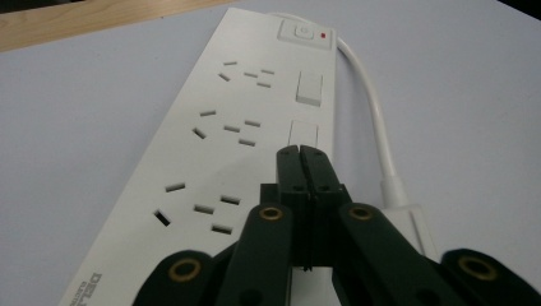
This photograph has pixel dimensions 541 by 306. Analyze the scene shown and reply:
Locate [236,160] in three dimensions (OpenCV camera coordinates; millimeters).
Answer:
(-15, 3, 126)

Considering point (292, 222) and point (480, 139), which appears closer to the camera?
point (292, 222)

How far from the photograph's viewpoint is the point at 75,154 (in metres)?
0.146

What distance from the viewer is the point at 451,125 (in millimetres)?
197

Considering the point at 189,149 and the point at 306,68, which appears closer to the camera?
the point at 189,149

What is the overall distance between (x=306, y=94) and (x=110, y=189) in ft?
0.374

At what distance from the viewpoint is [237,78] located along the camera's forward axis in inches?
6.30

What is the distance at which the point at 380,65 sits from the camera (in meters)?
0.231

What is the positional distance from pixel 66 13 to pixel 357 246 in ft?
1.053

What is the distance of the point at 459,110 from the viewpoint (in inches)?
8.22

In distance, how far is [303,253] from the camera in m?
0.080

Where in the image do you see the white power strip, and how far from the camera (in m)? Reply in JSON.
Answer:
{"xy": [211, 145], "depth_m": 0.129}

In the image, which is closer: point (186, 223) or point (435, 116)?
point (186, 223)

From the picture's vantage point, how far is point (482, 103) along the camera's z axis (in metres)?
0.217

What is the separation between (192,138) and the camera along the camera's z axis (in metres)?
0.130

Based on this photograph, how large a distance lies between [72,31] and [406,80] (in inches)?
11.32

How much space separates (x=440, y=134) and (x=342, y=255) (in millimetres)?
160

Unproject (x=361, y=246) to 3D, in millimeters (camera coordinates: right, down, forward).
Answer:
(20, 20, 60)
